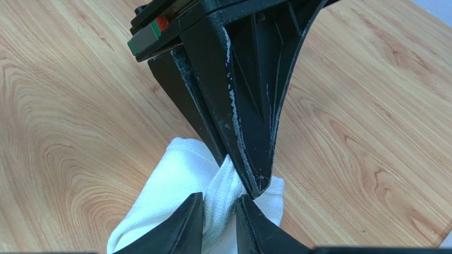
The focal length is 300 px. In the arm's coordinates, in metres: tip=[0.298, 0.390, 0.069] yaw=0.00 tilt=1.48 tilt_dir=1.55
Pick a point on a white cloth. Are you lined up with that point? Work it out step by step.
White cloth: pixel (188, 174)
Spot straight below the gripper: (217, 202)
Error right in the picture ≈ -0.014 m
Error up in the picture ≈ 0.027 m
Picture right, in the arm's axes = (cos(yaw), sin(yaw)) = (cos(0.00), sin(0.00)) = (1.000, 0.000)
Picture up, in the arm's axes = (-sin(yaw), cos(yaw)) = (0.000, 1.000)
Move = error right × picture right + error up × picture up = -0.014 × (1.000, 0.000) + 0.027 × (0.000, 1.000) = (-0.014, 0.027) m
Goal = tip + move = (0.298, 0.390) + (-0.014, 0.027) = (0.284, 0.417) m
Distance to move = √((-0.014)² + 0.027²) = 0.030 m
Lined up (within 0.02 m)? 0.030 ≥ 0.02, so no
